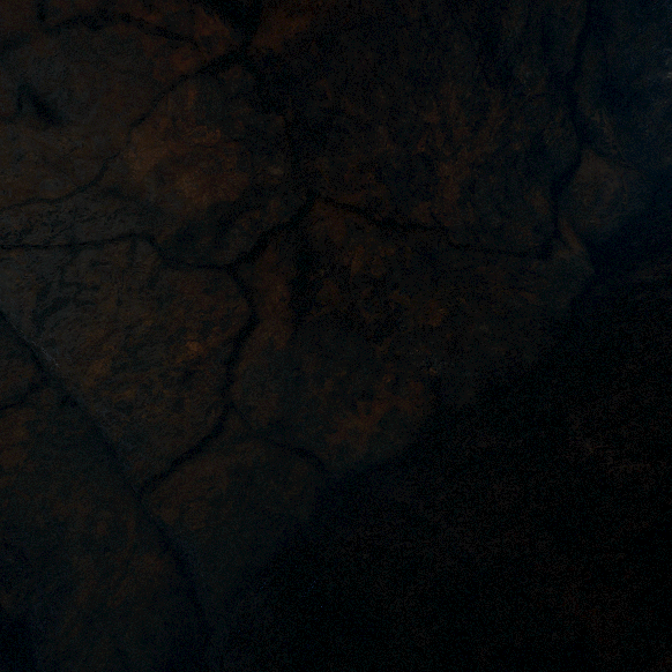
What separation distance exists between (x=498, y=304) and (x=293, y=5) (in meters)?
3.34

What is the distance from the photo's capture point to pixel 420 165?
173 inches

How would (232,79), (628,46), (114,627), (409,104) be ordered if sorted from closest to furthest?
1. (114,627)
2. (232,79)
3. (409,104)
4. (628,46)

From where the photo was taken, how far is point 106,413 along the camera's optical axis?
11.0 feet

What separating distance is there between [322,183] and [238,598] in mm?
3725

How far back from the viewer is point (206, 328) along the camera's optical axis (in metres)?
3.35

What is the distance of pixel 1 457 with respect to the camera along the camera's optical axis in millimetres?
3107

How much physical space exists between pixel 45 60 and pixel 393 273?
3275 mm

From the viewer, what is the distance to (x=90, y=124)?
3.19 metres

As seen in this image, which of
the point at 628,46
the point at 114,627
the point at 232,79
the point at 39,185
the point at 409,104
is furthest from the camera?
the point at 628,46

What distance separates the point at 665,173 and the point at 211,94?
248 inches

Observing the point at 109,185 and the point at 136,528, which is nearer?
the point at 136,528

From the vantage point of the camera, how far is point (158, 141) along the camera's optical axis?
3.46 metres

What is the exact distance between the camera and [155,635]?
2.74m

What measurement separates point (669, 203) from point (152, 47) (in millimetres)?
5972

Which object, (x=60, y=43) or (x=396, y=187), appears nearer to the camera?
(x=60, y=43)

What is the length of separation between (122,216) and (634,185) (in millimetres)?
6354

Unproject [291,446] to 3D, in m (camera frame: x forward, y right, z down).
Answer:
(3.43, -0.41, 1.03)

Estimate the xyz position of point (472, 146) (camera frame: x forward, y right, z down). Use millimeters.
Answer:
(4606, 1704, -2346)

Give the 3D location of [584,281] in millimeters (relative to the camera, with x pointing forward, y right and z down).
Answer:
(4226, 2890, -630)

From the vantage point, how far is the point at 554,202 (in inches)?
195

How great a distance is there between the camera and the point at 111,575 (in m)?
2.96
